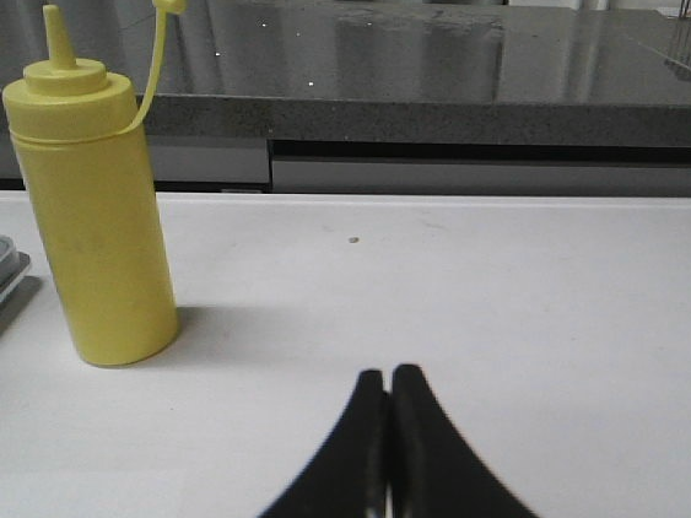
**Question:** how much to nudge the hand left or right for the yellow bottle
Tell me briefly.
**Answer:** Around 15.5cm to the left.

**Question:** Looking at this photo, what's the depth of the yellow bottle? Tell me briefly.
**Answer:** About 29.3cm.

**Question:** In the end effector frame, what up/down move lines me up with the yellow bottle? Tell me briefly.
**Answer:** You need 2.5cm up.

